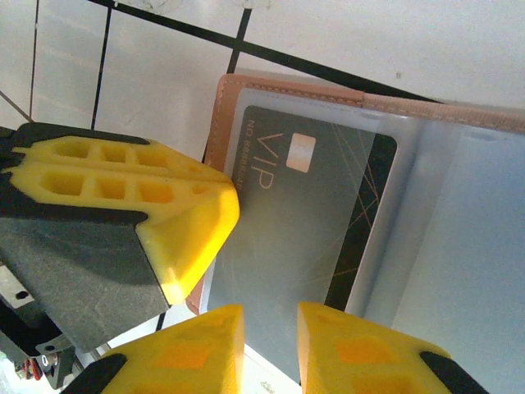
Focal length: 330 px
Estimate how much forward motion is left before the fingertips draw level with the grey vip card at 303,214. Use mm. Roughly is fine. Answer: 25
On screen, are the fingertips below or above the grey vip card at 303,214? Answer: below
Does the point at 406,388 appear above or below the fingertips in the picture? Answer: below
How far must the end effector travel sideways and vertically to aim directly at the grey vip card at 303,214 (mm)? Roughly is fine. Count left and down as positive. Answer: -11, -21
